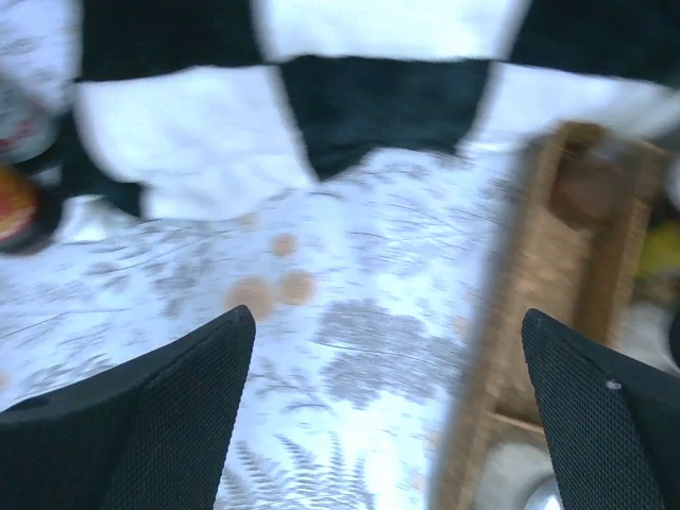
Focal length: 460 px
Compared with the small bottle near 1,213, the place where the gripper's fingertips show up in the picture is lower.
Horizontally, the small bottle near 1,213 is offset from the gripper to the left.
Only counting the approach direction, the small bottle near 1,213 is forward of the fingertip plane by 14 centimetres.
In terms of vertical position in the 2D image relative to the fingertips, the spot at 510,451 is further down.
